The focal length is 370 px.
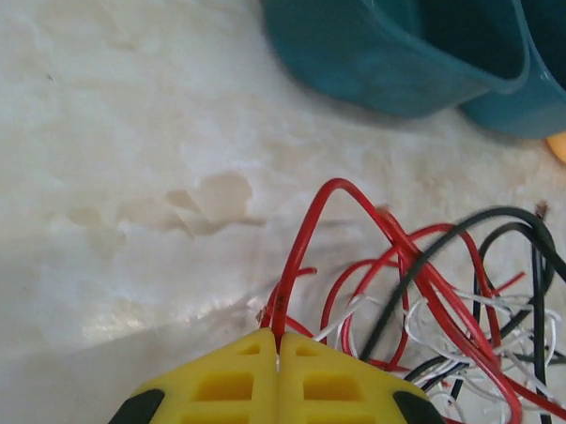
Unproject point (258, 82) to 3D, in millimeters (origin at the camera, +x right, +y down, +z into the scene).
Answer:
(-13, -67, 191)

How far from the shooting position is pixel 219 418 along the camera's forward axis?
0.06m

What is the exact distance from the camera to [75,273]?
0.407 ft

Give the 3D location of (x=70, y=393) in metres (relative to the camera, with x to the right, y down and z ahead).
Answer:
(-0.068, 0.058, 0.115)

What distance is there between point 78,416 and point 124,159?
3.58 inches

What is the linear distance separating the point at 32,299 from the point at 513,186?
348 millimetres

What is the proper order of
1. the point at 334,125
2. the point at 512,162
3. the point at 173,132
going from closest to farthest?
the point at 173,132 < the point at 334,125 < the point at 512,162

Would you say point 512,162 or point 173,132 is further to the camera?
point 512,162

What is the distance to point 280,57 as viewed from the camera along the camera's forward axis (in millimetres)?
203

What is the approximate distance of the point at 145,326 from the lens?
5.20 inches

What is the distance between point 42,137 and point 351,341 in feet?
0.51

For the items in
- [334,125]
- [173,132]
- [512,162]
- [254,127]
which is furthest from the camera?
[512,162]

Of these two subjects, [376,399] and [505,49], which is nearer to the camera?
[376,399]

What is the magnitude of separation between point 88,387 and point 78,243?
4.8 cm

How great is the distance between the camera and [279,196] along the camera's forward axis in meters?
0.18

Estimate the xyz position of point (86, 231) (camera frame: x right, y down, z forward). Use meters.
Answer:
(-0.070, 0.007, 0.129)

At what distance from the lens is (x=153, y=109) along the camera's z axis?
6.11 inches

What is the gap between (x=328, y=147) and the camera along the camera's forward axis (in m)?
0.21

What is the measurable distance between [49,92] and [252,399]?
13.3 centimetres

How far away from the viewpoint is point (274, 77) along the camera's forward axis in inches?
7.79

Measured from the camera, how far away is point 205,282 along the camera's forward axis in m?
0.15

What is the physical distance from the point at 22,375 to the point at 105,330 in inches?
1.02

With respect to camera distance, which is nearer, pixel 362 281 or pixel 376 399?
pixel 376 399
